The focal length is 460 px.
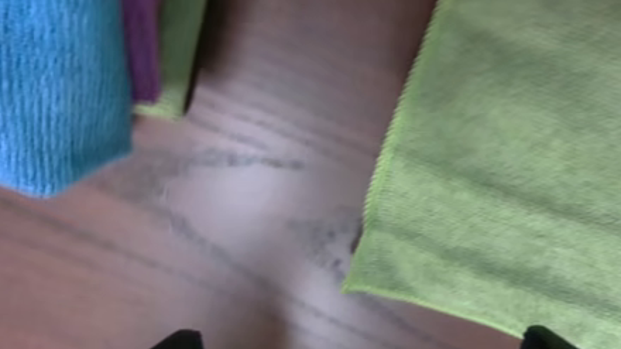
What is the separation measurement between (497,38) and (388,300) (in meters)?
0.13

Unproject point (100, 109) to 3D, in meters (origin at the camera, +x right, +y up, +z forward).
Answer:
(-0.061, 0.019, 0.140)

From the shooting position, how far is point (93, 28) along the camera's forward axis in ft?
0.42

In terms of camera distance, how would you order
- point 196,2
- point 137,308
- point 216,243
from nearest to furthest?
1. point 196,2
2. point 216,243
3. point 137,308

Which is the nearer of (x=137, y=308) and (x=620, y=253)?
(x=620, y=253)

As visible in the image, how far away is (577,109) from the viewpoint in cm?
18.1

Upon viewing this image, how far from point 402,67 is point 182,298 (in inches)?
6.40

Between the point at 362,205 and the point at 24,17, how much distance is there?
14.2cm

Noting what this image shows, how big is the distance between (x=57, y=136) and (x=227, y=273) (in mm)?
123

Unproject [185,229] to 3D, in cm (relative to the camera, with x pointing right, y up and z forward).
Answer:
(-6.1, -2.7, 23.1)

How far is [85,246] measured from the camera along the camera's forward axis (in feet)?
0.80

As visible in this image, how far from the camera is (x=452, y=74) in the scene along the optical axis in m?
0.19

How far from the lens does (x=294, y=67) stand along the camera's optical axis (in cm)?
19.7

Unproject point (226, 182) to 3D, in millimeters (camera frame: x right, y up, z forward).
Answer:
(-39, -4, 220)

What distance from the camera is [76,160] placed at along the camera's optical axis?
0.14 meters

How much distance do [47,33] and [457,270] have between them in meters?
0.18

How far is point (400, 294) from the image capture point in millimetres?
224

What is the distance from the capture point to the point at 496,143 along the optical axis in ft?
0.63

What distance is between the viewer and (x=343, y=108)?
7.82 inches

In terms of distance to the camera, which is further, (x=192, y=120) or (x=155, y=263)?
(x=155, y=263)

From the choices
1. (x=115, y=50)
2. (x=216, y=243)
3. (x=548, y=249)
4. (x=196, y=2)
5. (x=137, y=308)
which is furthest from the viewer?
(x=137, y=308)

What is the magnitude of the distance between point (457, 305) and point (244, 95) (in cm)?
14.3

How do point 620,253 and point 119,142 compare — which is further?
point 620,253
